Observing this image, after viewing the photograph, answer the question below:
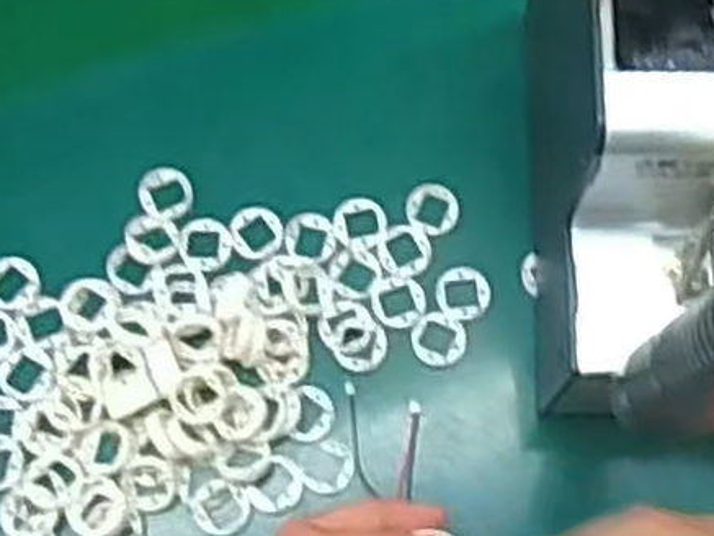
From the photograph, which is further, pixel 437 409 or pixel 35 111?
pixel 35 111

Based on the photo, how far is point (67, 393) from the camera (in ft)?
1.527

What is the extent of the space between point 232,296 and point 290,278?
2.4cm

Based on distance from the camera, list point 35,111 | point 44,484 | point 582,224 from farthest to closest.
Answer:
point 35,111 → point 44,484 → point 582,224

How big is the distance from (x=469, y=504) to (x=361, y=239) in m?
0.117

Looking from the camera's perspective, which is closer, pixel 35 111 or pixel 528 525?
pixel 528 525

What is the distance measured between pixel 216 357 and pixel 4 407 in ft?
0.279

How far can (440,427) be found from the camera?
0.467m

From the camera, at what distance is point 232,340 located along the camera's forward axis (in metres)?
0.467

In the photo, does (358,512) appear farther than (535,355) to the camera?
No

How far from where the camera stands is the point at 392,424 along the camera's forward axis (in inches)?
18.36

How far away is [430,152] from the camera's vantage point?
1.646 ft

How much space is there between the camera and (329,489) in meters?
0.459

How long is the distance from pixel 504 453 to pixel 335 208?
0.403ft

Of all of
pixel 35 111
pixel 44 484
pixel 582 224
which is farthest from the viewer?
pixel 35 111

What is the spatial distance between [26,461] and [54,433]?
15mm

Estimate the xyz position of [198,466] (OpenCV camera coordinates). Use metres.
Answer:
(-0.062, 0.077, 0.458)

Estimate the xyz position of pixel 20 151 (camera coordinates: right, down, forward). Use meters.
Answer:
(-0.145, -0.050, 0.512)

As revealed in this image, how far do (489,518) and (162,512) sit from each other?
5.05 inches

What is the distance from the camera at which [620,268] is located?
1.318ft

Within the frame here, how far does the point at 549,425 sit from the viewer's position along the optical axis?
0.470m

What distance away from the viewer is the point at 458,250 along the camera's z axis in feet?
1.595

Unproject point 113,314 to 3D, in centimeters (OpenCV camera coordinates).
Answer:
(-9.8, 1.9, 47.4)
